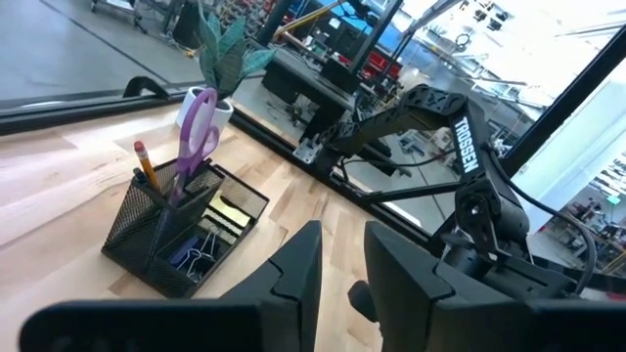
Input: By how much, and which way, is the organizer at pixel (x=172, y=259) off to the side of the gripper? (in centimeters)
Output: 17 cm left.
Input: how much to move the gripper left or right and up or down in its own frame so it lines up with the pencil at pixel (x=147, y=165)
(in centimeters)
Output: 17 cm left, 3 cm down.
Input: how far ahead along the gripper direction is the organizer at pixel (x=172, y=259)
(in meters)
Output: 0.20 m.
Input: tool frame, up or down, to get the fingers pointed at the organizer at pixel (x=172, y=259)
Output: Down.
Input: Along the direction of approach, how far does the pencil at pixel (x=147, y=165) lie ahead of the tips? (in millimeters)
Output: 179 mm.
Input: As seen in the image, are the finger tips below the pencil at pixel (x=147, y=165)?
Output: Yes.
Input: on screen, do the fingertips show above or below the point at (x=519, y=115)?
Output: Below.
